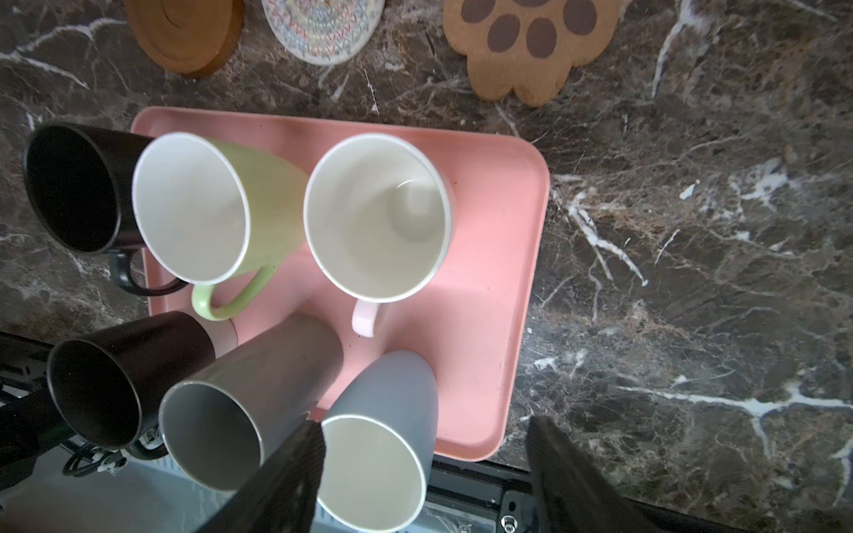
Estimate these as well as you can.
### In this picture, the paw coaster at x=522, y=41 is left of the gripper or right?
Right

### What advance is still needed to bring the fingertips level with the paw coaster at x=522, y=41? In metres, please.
0.193 metres

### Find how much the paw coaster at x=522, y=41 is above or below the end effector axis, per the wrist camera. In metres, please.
0.126 metres up

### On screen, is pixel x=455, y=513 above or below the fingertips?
Below

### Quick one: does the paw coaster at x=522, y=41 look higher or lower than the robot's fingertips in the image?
Higher

